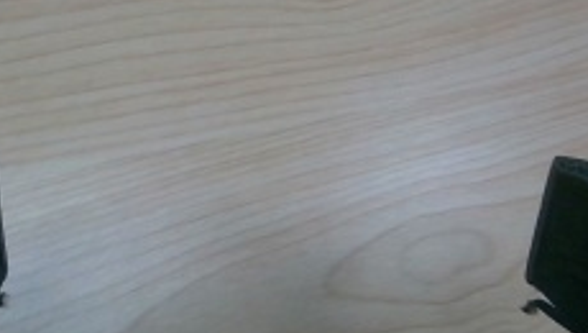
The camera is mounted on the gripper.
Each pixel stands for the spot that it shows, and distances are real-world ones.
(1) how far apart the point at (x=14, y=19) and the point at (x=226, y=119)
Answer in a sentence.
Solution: It comes to 7.9 cm.
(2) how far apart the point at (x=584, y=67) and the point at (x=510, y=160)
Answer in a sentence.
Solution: It comes to 5.2 cm.
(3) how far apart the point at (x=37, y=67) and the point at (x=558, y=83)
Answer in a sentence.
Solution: It comes to 16.2 cm.
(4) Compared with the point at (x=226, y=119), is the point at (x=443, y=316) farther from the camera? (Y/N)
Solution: N
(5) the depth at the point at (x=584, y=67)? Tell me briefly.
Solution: Somewhere near 19.4 cm.
